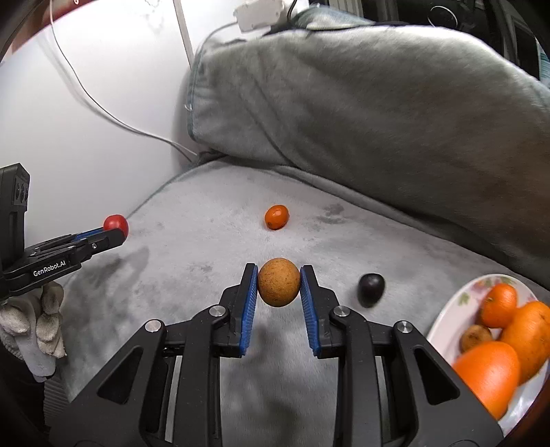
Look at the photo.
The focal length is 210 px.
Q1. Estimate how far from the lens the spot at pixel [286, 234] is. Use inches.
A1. 8.8 inches.

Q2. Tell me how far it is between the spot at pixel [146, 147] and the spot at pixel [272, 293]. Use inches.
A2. 12.9 inches.

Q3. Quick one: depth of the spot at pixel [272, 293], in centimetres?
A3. 10.6 centimetres.

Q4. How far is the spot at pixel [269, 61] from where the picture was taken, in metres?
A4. 0.195 metres.

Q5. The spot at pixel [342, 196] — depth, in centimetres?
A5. 25.0 centimetres.

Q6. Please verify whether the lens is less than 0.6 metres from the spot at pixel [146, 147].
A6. Yes.

